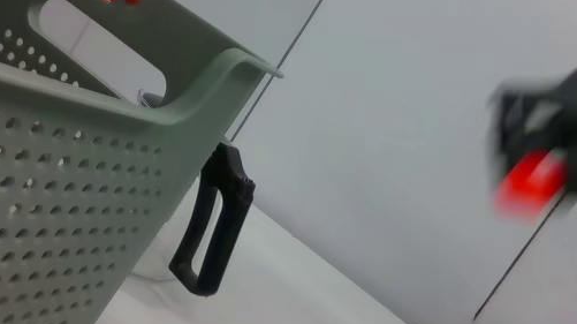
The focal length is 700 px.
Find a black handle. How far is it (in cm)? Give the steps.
Position in the image: (224, 174)
Endpoints: (191, 290), (238, 152)
Apparent size = √((238 - 191)² + (290 - 152)²) = 146 px
Real size ≈ 10.6 cm
Distance from the camera = focal length · real size / apparent size = 700 · 10.6 / 146 = 50.8 cm
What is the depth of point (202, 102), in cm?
27.8
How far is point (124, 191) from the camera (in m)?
0.29
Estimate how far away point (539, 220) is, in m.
0.83
